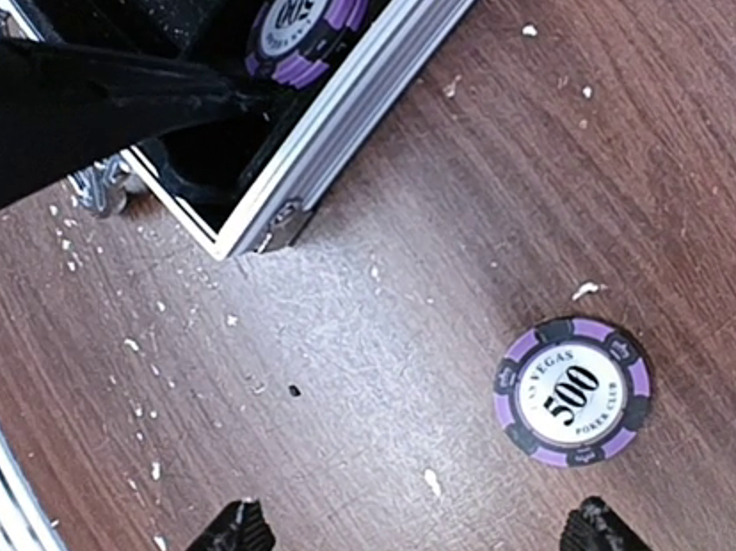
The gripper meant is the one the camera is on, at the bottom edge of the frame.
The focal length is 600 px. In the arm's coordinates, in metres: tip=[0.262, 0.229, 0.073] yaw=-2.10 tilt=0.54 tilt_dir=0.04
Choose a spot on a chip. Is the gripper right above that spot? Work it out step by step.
Chip: pixel (571, 381)
Where the gripper would land: (487, 423)
Gap right in the picture ~ 0.022 m
Gap up in the picture ~ 0.013 m
Picture right, in the arm's axes = (cos(yaw), sin(yaw)) = (cos(-2.10), sin(-2.10)) = (-0.505, -0.863)
Picture up, in the arm's axes = (-sin(yaw), cos(yaw)) = (0.863, -0.505)
Move = gap right * picture right + gap up * picture up = 0.022 * (-0.505, -0.863) + 0.013 * (0.863, -0.505) = (0.000, -0.026) m
Goal = tip + move = (0.262, 0.229) + (0.000, -0.026) = (0.262, 0.203) m
Distance to move = sqrt(0.000**2 + (-0.026)**2) = 0.026 m
Lined up (within 0.02 m)? 0.026 >= 0.02, so no
